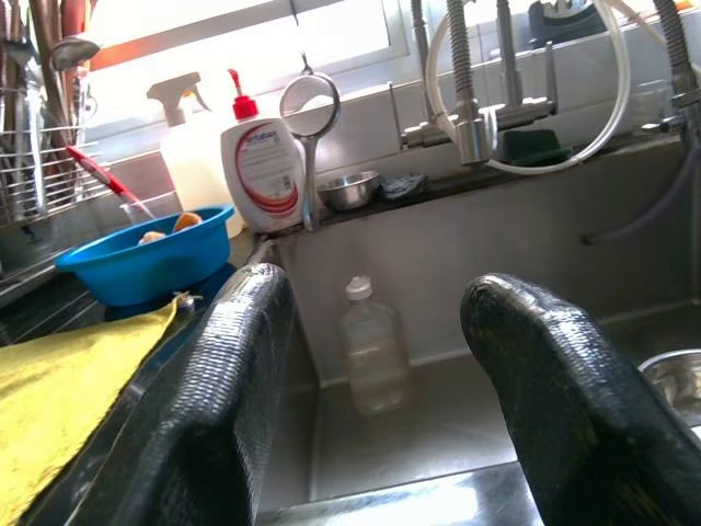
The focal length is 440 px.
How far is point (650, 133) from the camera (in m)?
0.53
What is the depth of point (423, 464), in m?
0.45
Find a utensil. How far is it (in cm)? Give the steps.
Pixel: (348, 192)
Opposite edges: (322, 199), (378, 185)
Span in pixels = √((378 - 322)² + (199 - 185)²) = 58 px
Physical span ≈ 7.2 cm
Distance from the camera = focal length · physical span / span in pixels = 440 · 7.2 / 58 = 54.6 cm
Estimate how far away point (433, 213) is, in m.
0.54
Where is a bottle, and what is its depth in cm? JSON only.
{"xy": [370, 329], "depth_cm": 51.1}
